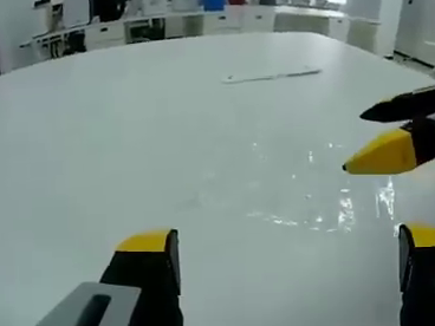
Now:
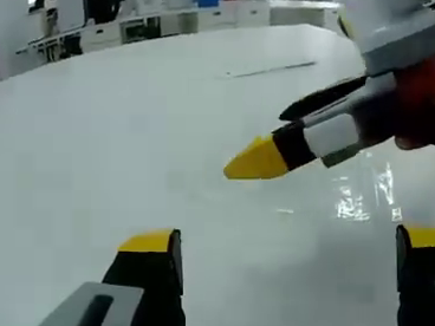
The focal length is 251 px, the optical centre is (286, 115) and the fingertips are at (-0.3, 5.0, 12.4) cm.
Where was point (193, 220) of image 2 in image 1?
[192, 221]
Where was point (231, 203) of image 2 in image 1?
[231, 206]
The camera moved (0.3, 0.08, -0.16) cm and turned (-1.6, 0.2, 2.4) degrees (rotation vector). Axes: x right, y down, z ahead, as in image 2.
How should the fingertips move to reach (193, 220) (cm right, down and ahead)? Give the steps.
In image 1: (192, 221)
Lens distortion: too large to triangulate
Estimated depth ~ 23.4 cm
Right of the camera ~ -9.8 cm
Down from the camera ~ 11.0 cm
From the fingertips = (right, down, depth) - fingertips = (-9.8, 11.0, 23.4) - (-0.3, 5.0, 12.4) = (-9.5, 6.0, 11.0) cm
Would the fingertips close on that exact spot? no
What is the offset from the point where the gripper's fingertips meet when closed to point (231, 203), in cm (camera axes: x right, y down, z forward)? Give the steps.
In image 1: (231, 206)
Lens distortion: small
Without the rotation = (231, 206) rotated by (1.6, -0.2, -2.4) degrees = (234, 200)
Disparity in x = 234 - 231 = 3 px, too small to triangulate
Estimated depth ~ 26.0 cm
Right of the camera ~ -6.1 cm
Down from the camera ~ 9.8 cm
From the fingertips = (right, down, depth) - fingertips = (-6.1, 9.8, 26.0) - (-0.3, 5.0, 12.4) = (-5.8, 4.8, 13.6) cm
Would the fingertips close on that exact spot? no
